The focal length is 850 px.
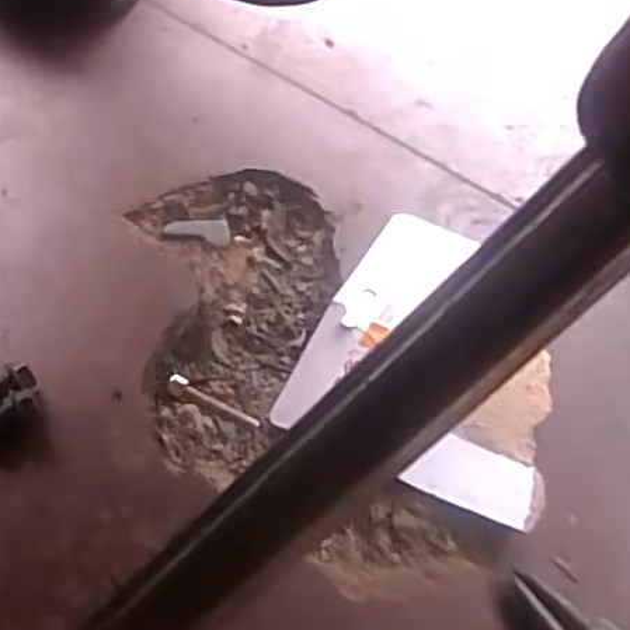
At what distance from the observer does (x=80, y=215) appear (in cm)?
34.1

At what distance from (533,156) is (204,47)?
0.534 ft

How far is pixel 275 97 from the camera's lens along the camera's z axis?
396 mm

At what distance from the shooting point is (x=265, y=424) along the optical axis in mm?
304

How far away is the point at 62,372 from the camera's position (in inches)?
11.52

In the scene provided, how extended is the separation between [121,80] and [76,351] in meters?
0.17

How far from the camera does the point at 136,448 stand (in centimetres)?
27.8

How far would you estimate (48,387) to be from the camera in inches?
11.33

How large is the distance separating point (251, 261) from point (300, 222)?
0.03 metres

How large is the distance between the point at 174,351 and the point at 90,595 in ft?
0.32

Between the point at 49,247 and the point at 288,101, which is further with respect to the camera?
the point at 288,101

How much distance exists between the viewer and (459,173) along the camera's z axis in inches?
15.02

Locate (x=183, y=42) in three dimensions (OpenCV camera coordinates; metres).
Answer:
(-0.067, -0.135, 0.418)

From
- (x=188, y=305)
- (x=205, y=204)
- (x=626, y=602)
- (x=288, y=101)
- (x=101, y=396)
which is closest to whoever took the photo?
(x=626, y=602)

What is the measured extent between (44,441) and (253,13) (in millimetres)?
257

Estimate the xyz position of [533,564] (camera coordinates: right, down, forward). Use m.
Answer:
(0.064, 0.076, 0.268)

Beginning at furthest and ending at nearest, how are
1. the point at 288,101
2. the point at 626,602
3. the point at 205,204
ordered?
the point at 288,101 > the point at 205,204 > the point at 626,602

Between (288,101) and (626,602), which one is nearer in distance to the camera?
(626,602)

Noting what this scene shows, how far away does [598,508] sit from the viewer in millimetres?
280

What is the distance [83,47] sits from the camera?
0.42 m

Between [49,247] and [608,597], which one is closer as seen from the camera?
[608,597]

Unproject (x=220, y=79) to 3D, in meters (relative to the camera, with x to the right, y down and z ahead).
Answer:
(-0.047, -0.112, 0.405)

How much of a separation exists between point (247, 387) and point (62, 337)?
7.1cm
